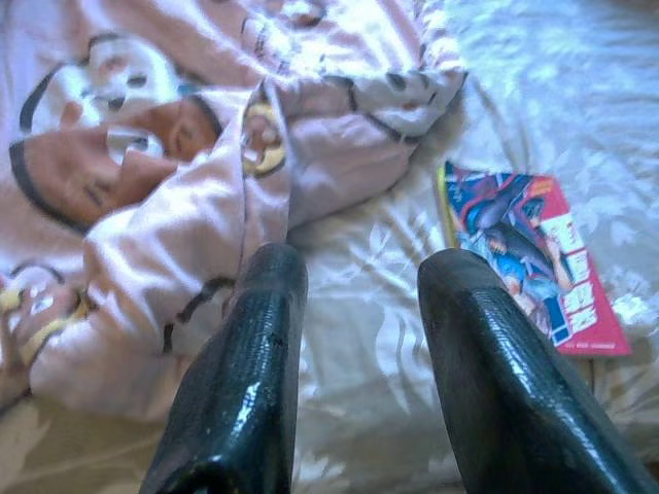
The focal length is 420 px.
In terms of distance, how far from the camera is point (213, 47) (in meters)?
0.435

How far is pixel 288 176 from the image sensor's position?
30.6 centimetres

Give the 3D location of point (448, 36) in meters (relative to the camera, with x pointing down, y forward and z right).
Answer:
(-0.280, 0.544, 0.150)

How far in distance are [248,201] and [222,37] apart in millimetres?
275

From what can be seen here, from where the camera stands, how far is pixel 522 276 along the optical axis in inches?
14.88

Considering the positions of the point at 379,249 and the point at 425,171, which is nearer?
the point at 379,249

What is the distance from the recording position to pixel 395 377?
0.326 metres

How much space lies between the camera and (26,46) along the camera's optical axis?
1.428ft

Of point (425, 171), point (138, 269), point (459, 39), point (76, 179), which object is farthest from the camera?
point (459, 39)

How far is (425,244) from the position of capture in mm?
392

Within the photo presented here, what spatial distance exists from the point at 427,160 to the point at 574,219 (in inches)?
6.41

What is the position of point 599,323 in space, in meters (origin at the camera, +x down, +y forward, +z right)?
(0.067, 0.364, 0.234)

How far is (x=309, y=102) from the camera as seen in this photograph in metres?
0.361

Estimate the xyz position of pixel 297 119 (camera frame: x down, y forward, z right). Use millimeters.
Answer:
(-110, 356, -32)

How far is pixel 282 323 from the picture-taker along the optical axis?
0.068m

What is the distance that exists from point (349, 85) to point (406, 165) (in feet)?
0.320

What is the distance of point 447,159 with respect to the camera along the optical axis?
45.8 cm

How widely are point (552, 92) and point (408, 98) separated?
0.865 feet

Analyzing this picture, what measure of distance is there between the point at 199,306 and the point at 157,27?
37.3 cm

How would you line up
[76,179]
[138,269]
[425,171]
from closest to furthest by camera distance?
[138,269]
[76,179]
[425,171]

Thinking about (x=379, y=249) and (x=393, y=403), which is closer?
(x=393, y=403)

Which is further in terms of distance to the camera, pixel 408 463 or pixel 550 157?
pixel 550 157

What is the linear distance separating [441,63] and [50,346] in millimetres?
485
